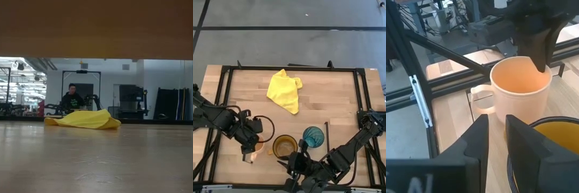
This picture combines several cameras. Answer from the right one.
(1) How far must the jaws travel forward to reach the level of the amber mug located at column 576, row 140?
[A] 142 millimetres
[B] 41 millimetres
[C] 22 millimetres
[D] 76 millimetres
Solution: D
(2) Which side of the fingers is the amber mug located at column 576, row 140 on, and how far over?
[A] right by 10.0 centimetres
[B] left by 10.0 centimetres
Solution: A
